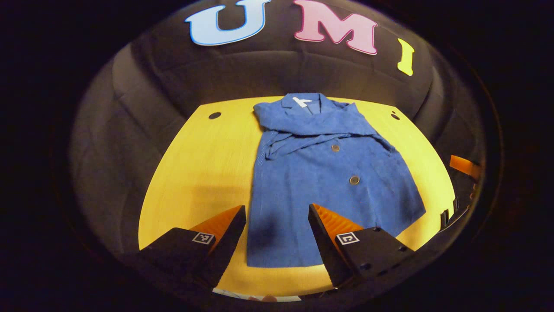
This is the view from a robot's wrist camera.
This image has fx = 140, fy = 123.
[request] What distance is pixel (318, 106) from the camera at? Reply in plain English.
[reply] About 51.0 cm.
[request] Estimate how far from the lens the yellow table seen at (204, 160) is. Reply in plain English.
[reply] Roughly 35.1 cm from the viewpoint.
[request] Find the distance between pixel (304, 145) and the camera. Reply in plain English.
[reply] Estimated at 34.6 cm.
